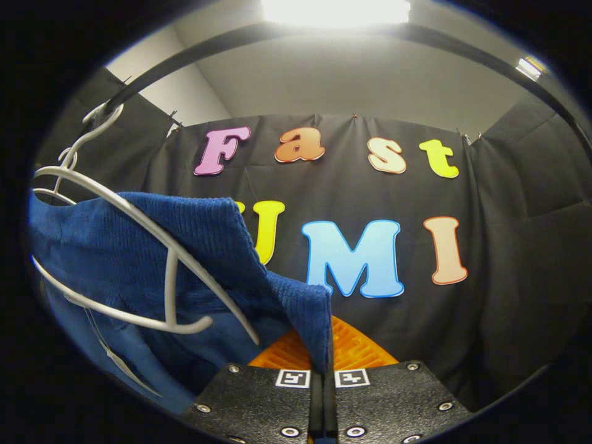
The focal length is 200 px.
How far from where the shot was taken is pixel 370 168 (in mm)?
733

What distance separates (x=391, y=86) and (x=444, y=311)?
7.699ft

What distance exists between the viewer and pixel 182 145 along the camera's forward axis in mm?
885

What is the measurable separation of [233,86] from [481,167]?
8.532 feet

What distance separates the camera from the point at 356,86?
164.0 cm

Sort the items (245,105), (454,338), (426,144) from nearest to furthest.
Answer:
(454,338)
(426,144)
(245,105)

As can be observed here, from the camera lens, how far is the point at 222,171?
32.93 inches

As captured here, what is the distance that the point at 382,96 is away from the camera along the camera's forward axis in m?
1.686

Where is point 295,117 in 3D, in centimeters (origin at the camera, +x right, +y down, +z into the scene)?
(-2.4, -62.4, 91.2)

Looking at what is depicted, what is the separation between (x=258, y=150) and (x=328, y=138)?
33.0 cm

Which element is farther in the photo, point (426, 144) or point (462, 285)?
point (426, 144)

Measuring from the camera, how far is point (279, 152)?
83.6cm

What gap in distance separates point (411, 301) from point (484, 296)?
358 millimetres

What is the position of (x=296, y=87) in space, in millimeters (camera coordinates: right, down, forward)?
(-59, -1769, 1807)

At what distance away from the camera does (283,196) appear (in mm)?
757

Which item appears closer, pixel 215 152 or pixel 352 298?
pixel 352 298

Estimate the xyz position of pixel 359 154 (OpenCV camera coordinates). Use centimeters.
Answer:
(26.2, -33.1, 77.0)

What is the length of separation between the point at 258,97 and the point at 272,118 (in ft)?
5.323

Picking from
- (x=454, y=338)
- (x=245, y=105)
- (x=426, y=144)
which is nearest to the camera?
(x=454, y=338)

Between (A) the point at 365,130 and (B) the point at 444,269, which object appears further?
(A) the point at 365,130

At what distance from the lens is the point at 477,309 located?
436 millimetres

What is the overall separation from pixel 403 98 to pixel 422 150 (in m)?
1.632

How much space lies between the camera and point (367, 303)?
532mm
